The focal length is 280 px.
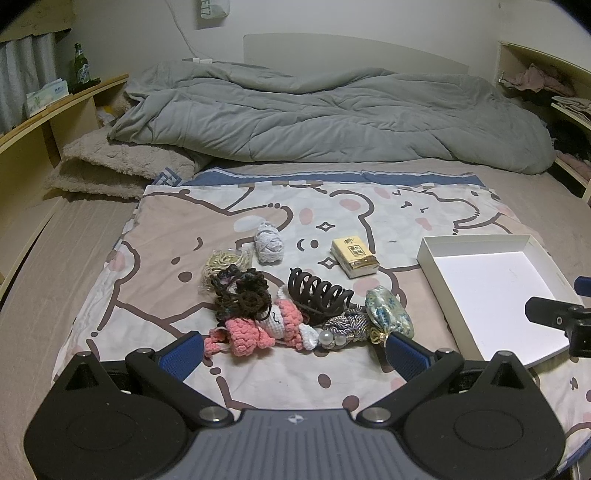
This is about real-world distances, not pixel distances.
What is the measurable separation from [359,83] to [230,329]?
1095 millimetres

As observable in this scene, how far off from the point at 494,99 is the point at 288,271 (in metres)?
1.373

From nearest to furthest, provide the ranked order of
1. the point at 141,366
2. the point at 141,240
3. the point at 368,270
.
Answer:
the point at 141,366, the point at 368,270, the point at 141,240

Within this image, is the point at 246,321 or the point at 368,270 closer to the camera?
the point at 246,321

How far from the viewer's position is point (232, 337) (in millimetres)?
321

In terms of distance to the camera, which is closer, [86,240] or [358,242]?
[358,242]

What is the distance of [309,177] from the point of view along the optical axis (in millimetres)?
663

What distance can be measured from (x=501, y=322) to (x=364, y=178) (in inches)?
19.52

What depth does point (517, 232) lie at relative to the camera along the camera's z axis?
1.695ft

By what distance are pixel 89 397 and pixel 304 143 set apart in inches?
31.57

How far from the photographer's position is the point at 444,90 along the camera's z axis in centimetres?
89.1

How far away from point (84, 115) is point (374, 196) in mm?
1079

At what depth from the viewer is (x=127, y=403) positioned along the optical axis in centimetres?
5.7

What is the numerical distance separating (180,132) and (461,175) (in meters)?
0.858

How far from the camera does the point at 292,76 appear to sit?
0.958 meters

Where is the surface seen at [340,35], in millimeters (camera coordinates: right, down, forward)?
(202, -1055, 892)

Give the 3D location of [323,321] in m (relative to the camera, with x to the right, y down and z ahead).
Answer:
(0.038, 0.070, 0.370)

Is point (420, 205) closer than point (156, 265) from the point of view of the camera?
No

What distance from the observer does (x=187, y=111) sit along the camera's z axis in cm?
62.8

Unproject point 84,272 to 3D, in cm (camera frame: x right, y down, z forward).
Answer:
(-44.1, 0.5, 45.4)

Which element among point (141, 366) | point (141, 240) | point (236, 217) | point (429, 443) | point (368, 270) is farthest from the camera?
point (236, 217)

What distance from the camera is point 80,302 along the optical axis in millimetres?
400

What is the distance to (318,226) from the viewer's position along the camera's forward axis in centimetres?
53.8
